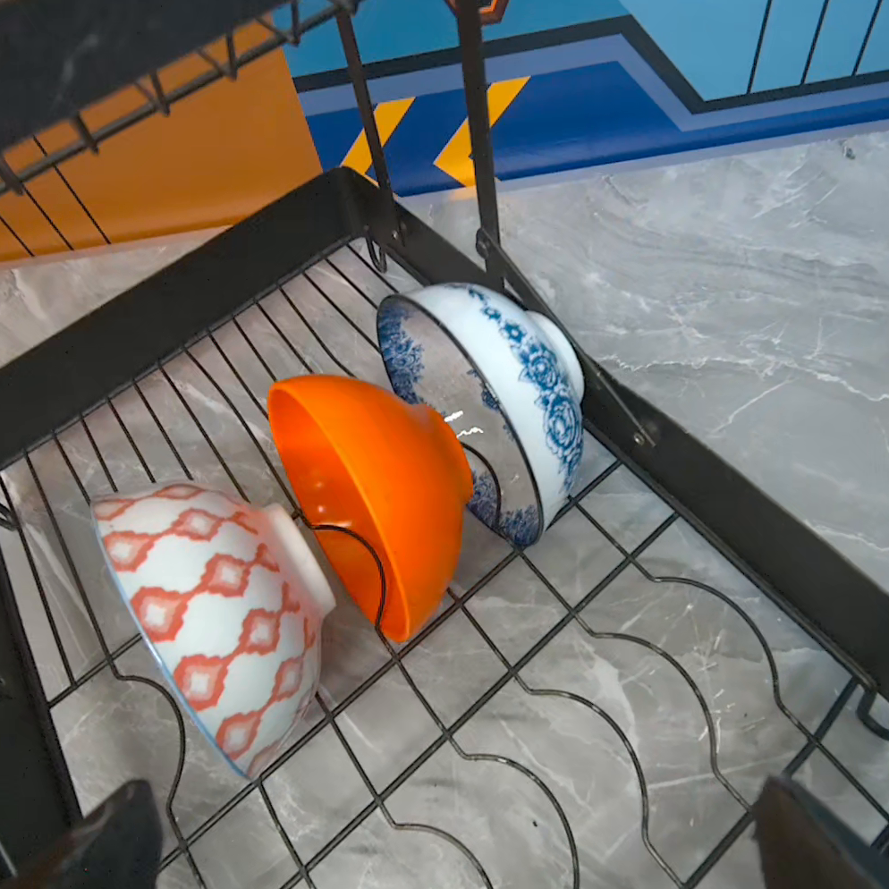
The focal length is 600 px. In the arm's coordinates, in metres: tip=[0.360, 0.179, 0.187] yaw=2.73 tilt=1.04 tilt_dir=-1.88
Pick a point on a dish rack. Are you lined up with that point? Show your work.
Dish rack: at (670, 656)
Spot straight below the gripper: (525, 847)
Error right in the image ≈ 0.068 m
Error up in the image ≈ 0.067 m
Image right, in the arm's axes = (cos(yaw), sin(yaw)) = (cos(2.73), sin(2.73)) = (-0.916, 0.400)
Image up, in the arm's axes = (-sin(yaw), cos(yaw)) = (-0.400, -0.916)
Move = error right × image right + error up × image up = 0.068 × (-0.916, 0.400) + 0.067 × (-0.400, -0.916) = (-0.089, -0.034) m
Target = tip + move = (0.360, 0.179) + (-0.089, -0.034) = (0.271, 0.145) m
Distance to move = √((-0.089)² + (-0.034)²) = 0.095 m
Lined up (within 0.02 m)? 0.095 ≥ 0.02, so no
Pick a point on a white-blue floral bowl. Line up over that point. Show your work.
White-blue floral bowl: at (473, 358)
Spot straight below the gripper: (525, 847)
Error right in the image ≈ -0.001 m
Error up in the image ≈ 0.137 m
Image right, in the arm's axes = (cos(yaw), sin(yaw)) = (cos(2.73), sin(2.73)) = (-0.916, 0.400)
Image up, in the arm's axes = (-sin(yaw), cos(yaw)) = (-0.400, -0.916)
Move = error right × image right + error up × image up = -0.001 × (-0.916, 0.400) + 0.137 × (-0.400, -0.916) = (-0.054, -0.126) m
Target = tip + move = (0.360, 0.179) + (-0.054, -0.126) = (0.306, 0.053) m
Distance to move = √((-0.054)² + (-0.126)²) = 0.137 m
Lined up already (within 0.02 m)? 0.137 ≥ 0.02, so no
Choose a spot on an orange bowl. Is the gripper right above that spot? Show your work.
Orange bowl: at (378, 469)
Spot straight below the gripper: (525, 847)
Error right in the image ≈ -0.036 m
Error up in the image ≈ 0.103 m
Image right, in the arm's axes = (cos(yaw), sin(yaw)) = (cos(2.73), sin(2.73)) = (-0.916, 0.400)
Image up, in the arm's axes = (-sin(yaw), cos(yaw)) = (-0.400, -0.916)
Move = error right × image right + error up × image up = -0.036 × (-0.916, 0.400) + 0.103 × (-0.400, -0.916) = (-0.008, -0.109) m
Target = tip + move = (0.360, 0.179) + (-0.008, -0.109) = (0.352, 0.070) m
Distance to move = √((-0.008)² + (-0.109)²) = 0.109 m
Lined up (within 0.02 m)? 0.109 ≥ 0.02, so no
